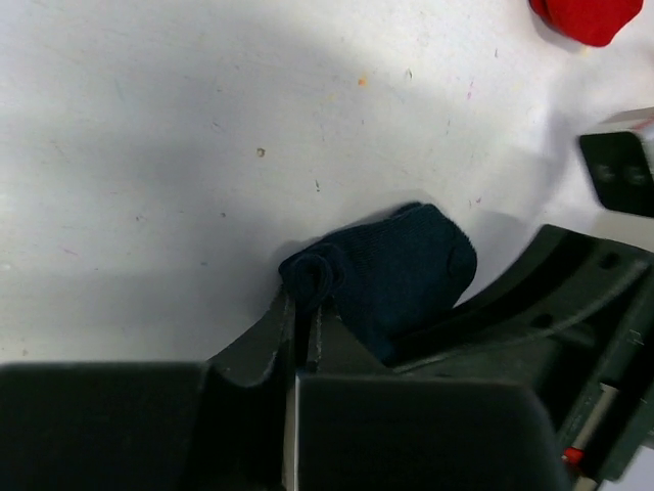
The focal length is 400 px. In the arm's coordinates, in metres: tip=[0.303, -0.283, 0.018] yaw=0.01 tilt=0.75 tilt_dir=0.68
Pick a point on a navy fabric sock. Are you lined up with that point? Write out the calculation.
Navy fabric sock: at (401, 270)
Spot straight below the gripper: (296, 285)
Offset right in the picture ≈ 0.042 m
Offset up in the picture ≈ 0.000 m
Picture right, in the arm's axes = (cos(yaw), sin(yaw)) = (cos(0.01), sin(0.01)) = (1.000, 0.010)
Picture up, in the arm's axes = (-sin(yaw), cos(yaw)) = (-0.010, 1.000)
Move = offset right × picture right + offset up × picture up = 0.042 × (1.000, 0.010) + 0.000 × (-0.010, 1.000) = (0.042, 0.000) m
Target = tip + move = (0.303, -0.283) + (0.042, 0.000) = (0.345, -0.283) m
Distance to move = √(0.042² + 0.000²) = 0.042 m
Lined up (within 0.02 m)? 0.042 ≥ 0.02, so no
